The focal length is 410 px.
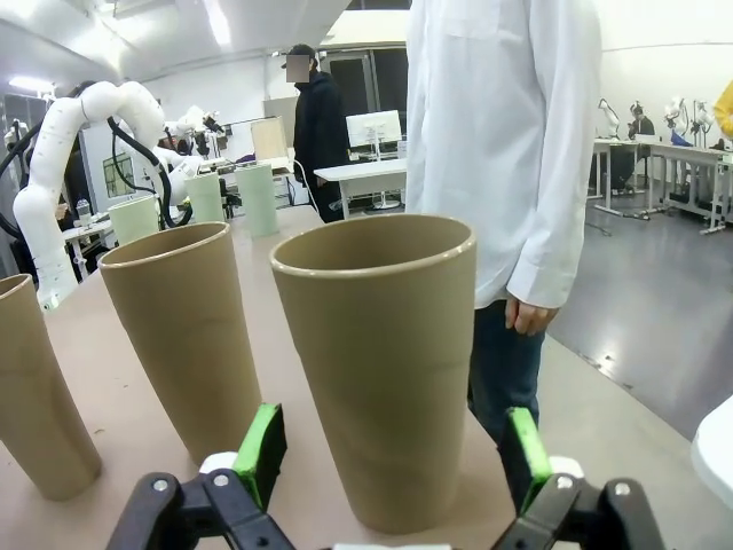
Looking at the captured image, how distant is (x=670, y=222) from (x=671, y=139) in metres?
0.98

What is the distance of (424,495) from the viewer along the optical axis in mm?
192

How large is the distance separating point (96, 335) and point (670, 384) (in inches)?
79.08

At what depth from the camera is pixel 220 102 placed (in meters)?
5.50

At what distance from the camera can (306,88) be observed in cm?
240.5

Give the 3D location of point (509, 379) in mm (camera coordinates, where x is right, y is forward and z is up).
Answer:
(289, 782, -180)

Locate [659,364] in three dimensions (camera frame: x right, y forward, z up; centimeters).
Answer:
(139.2, 157.6, -35.2)

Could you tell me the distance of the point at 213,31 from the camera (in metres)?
4.08

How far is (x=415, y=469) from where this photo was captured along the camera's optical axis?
0.593ft

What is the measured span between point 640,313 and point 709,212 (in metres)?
2.69

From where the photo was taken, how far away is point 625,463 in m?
1.13

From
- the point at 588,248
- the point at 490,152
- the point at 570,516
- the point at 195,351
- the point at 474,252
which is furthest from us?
the point at 588,248

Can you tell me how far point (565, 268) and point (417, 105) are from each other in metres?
0.39

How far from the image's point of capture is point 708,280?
7.401 ft

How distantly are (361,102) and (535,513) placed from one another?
6.34 m

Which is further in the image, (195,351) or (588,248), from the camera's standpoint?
(588,248)

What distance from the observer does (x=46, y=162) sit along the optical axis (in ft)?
2.60

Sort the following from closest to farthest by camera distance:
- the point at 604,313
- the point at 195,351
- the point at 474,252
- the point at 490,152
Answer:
the point at 474,252
the point at 195,351
the point at 490,152
the point at 604,313

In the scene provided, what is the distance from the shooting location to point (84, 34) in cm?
278.6

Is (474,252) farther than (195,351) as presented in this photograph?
No

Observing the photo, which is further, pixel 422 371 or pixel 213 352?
pixel 213 352

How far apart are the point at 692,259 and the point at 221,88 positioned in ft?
20.70

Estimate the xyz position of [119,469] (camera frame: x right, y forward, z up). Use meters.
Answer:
(-0.196, 0.263, -0.142)
